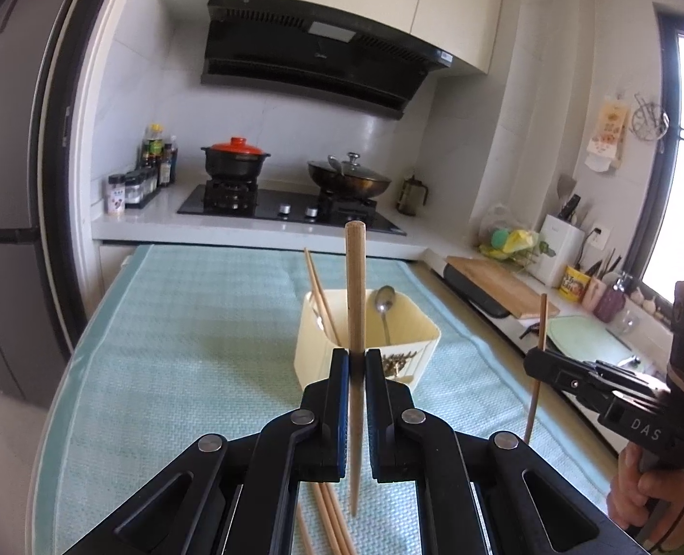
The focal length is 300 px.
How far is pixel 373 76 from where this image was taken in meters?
1.013

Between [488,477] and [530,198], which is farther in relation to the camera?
[530,198]

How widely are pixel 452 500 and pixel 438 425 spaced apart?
26mm

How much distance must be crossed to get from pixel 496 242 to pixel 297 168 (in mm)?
889

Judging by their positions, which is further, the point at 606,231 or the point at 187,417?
the point at 606,231

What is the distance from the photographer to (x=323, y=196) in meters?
1.131

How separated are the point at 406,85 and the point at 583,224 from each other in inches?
36.19

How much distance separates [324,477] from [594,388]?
0.155 m

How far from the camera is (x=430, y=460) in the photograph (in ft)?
0.199

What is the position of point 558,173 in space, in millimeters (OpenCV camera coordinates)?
(820, -402, 876)

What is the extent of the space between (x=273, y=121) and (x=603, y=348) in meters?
1.420

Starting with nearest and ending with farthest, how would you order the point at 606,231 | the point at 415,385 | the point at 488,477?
the point at 488,477, the point at 415,385, the point at 606,231

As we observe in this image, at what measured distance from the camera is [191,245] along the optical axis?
71.8 cm

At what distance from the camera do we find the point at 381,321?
0.451 metres

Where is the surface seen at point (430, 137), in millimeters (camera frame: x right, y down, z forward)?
(423, -681, 1296)

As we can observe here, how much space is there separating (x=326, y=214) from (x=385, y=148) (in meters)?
0.571

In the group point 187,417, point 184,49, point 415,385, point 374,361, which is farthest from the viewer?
point 184,49

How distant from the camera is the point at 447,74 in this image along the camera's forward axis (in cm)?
109.9

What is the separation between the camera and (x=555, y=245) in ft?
2.896

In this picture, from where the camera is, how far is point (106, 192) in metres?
0.630

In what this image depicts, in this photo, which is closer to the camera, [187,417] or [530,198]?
[187,417]

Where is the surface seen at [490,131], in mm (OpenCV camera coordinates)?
(556, -558, 941)

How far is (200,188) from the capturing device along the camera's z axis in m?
1.032
